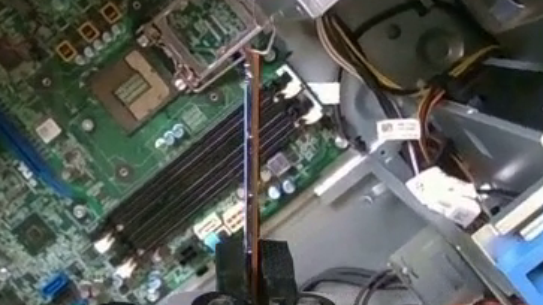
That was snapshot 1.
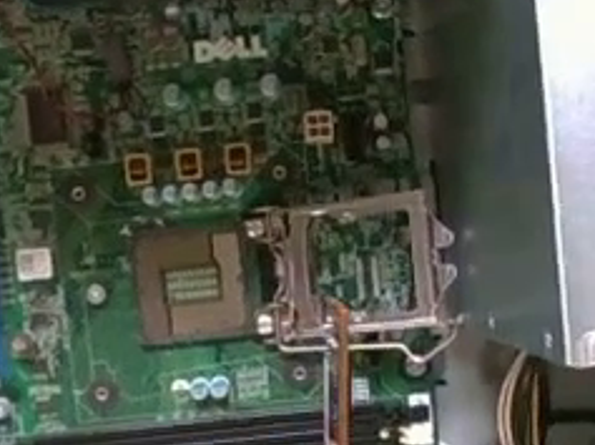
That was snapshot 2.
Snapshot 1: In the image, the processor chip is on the left.
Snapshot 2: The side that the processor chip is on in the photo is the left.
